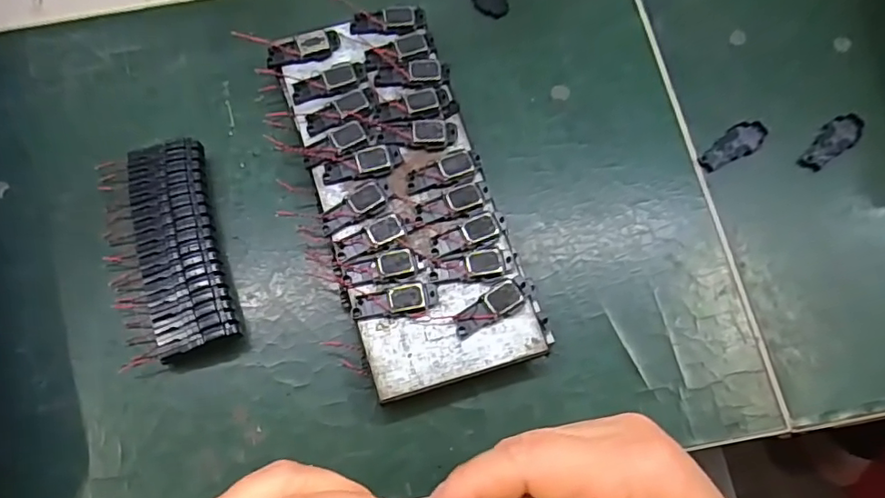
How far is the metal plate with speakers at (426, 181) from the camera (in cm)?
28.3
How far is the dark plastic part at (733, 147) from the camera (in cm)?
29.7
